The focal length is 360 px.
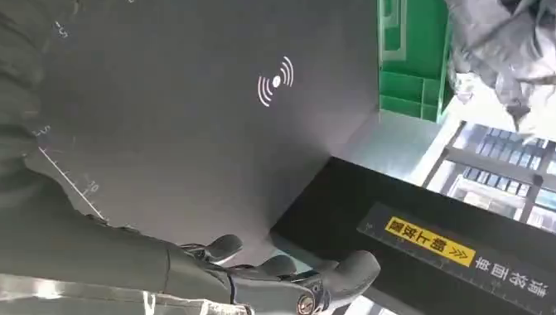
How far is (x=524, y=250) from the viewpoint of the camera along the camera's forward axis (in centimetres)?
31.2

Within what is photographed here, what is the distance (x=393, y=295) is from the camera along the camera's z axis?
319 millimetres

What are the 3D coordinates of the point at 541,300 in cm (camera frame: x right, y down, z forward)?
(21.5, 11.7, 28.2)

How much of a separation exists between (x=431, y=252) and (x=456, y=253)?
2.2 cm

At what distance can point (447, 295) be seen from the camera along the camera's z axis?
305 millimetres

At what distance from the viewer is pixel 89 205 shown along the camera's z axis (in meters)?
0.244

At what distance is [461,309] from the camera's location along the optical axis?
29.3cm

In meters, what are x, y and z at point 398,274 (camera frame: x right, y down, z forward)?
(0.114, 0.110, 0.330)

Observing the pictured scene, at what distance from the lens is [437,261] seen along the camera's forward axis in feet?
1.075

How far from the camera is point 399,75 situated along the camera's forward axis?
516 mm

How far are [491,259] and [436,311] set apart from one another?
2.84 inches

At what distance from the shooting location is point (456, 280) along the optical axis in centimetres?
31.1

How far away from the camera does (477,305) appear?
0.959ft

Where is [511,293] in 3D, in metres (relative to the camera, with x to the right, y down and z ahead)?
(0.197, 0.114, 0.291)
